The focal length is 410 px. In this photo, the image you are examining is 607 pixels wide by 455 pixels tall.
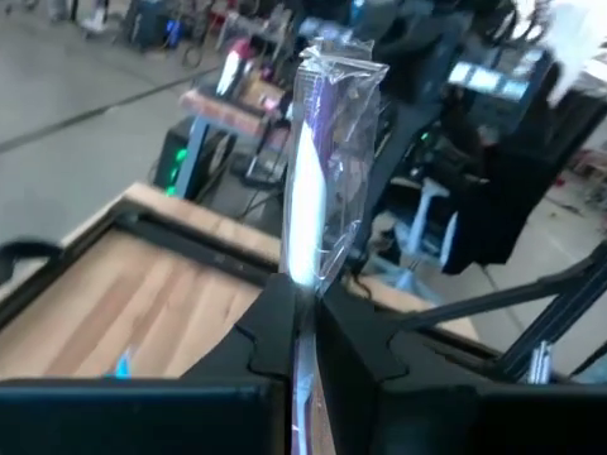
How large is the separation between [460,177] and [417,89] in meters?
1.47

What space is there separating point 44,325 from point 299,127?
48.3 centimetres

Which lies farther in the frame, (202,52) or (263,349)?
(202,52)

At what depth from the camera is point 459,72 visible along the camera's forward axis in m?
0.30

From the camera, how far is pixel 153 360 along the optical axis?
0.47 meters

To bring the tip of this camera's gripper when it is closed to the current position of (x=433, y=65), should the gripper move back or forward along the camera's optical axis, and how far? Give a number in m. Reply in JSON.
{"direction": "forward", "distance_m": 0.190}

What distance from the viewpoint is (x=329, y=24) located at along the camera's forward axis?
1.112ft

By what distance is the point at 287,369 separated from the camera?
6.1 cm

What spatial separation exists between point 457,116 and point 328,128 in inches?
9.93

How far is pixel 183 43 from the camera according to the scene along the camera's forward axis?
4734 mm

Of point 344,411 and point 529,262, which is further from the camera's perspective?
point 529,262

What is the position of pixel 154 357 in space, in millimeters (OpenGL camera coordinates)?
(-181, -158, -481)

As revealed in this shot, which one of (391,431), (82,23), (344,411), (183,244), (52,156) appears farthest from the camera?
(82,23)

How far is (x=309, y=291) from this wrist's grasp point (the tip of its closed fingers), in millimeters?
13

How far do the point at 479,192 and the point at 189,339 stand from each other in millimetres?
1528

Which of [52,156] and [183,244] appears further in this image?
[52,156]

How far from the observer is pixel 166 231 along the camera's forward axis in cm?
69.0

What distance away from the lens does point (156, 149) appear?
3.05 meters

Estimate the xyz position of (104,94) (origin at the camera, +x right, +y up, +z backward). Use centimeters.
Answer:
(-183.6, 123.1, -361.4)

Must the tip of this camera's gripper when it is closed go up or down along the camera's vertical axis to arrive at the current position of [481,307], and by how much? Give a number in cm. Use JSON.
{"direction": "down", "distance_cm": 10.9}

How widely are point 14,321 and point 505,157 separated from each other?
1.73m

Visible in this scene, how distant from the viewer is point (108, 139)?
113.20 inches

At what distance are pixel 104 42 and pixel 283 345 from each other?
583.9 centimetres

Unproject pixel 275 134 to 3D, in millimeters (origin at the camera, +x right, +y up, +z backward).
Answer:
(-116, 368, -1624)

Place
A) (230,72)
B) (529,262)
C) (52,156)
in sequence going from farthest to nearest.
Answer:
(529,262)
(52,156)
(230,72)

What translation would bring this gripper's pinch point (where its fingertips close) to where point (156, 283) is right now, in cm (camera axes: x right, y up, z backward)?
(-21.9, -6.4, -48.0)

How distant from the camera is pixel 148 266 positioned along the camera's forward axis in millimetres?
616
